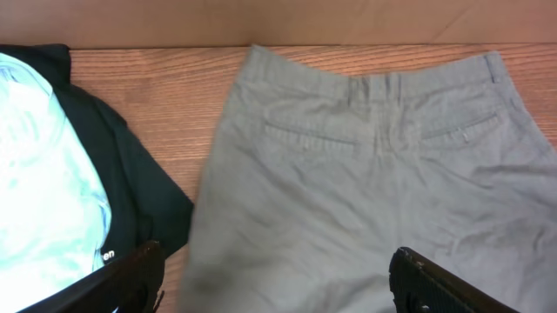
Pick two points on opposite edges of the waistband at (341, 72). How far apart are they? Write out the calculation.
Real span ~ 42.6 cm
Edge pixels: (240, 70), (504, 77)
Span in the image = sqrt((504 - 240)**2 + (77 - 70)**2) = 264 px
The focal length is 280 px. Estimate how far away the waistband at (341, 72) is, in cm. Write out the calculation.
Depth = focal length * real span / span in the image = 280 * 42.6 / 264 = 45.2 cm
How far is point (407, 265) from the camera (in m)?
0.085
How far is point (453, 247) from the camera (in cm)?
40.0
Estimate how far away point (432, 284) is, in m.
0.071
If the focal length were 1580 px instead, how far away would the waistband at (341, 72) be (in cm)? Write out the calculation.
Depth = focal length * real span / span in the image = 1580 * 42.6 / 264 = 255.0 cm
